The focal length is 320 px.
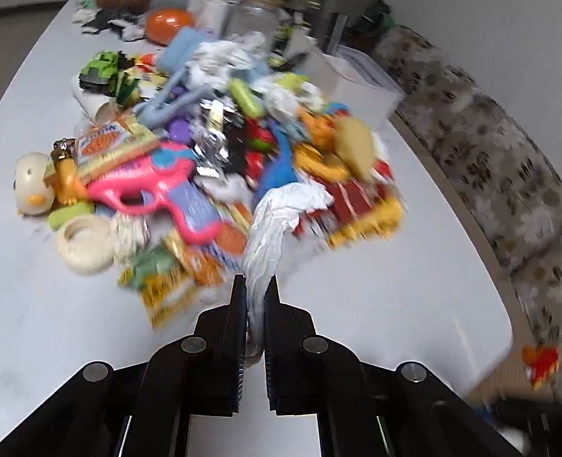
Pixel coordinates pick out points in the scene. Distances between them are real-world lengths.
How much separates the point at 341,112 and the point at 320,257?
0.204m

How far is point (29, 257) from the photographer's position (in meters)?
0.234

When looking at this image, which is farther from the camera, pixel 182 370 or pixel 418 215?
pixel 418 215

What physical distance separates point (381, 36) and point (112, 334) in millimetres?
2230

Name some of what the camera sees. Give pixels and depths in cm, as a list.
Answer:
- pink toy gun [152,185]: 27.0 cm
- tape roll [86,241]: 25.1 cm
- crumpled white tissue [280,215]: 14.2 cm
- floral sofa [510,185]: 118.2 cm

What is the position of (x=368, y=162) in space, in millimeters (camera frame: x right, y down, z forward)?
(110, -81, 376)

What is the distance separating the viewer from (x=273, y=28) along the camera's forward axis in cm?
59.9

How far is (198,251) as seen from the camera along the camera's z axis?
283 mm

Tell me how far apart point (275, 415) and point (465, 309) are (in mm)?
343

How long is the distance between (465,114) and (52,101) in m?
1.684

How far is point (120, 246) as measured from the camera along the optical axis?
260 mm

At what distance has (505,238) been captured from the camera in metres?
1.218

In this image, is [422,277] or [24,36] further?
[24,36]

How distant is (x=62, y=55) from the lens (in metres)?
0.427

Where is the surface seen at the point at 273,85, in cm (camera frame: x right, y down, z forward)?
(-0.7, -16.5, 33.6)

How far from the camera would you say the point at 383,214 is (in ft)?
1.219

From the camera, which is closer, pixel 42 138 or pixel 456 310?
pixel 42 138

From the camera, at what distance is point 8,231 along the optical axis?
0.235 metres
